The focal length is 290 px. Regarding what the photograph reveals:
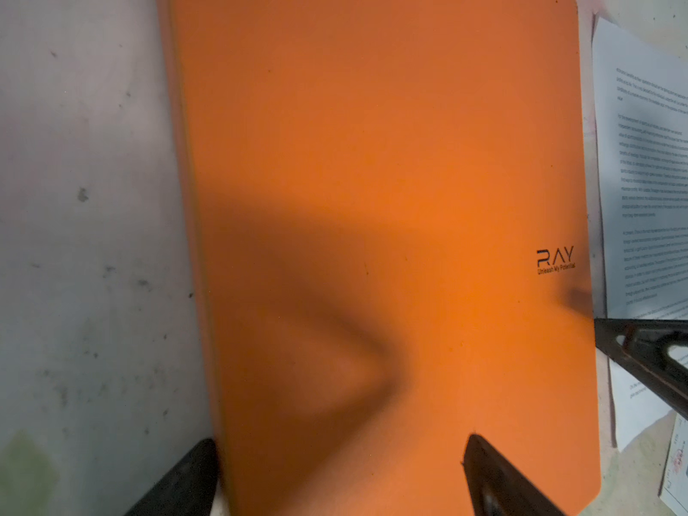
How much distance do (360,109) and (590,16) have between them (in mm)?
228

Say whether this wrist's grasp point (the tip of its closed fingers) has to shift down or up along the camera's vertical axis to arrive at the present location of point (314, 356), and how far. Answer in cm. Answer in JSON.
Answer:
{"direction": "up", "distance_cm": 2.6}

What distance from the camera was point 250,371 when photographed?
8.5 cm

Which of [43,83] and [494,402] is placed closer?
[43,83]

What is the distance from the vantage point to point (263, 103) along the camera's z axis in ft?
0.306

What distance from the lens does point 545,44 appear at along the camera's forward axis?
0.174m

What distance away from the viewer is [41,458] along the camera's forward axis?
7.3 cm

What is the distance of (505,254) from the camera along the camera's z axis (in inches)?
5.73

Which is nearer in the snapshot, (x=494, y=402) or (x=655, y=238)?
(x=494, y=402)

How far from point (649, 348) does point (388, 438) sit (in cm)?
15.5

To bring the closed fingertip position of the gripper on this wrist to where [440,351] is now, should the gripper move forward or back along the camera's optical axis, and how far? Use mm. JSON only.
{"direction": "forward", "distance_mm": 31}

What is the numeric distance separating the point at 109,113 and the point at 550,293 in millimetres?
208

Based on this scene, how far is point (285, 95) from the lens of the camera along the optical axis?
0.096 m

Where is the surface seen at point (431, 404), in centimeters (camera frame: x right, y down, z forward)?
(3.7, 5.8, 11.7)

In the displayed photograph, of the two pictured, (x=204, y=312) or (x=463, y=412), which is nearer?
(x=204, y=312)

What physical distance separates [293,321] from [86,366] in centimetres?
5.9

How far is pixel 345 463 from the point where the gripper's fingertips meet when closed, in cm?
1.3

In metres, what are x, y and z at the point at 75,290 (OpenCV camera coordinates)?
(-0.076, 0.009, 0.080)

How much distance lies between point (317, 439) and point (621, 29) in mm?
349

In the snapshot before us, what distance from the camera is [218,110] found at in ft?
0.287

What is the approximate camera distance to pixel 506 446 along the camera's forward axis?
0.135 m

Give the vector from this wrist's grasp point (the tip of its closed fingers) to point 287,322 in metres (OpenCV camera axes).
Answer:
(-0.017, -0.038, 0.002)

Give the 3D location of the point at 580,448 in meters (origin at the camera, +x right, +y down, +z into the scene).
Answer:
(0.144, 0.108, 0.167)

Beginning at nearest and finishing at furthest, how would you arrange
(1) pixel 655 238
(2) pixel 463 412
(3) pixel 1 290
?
(3) pixel 1 290
(2) pixel 463 412
(1) pixel 655 238

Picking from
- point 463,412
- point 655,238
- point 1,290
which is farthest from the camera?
point 655,238

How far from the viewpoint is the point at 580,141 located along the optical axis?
0.614 ft
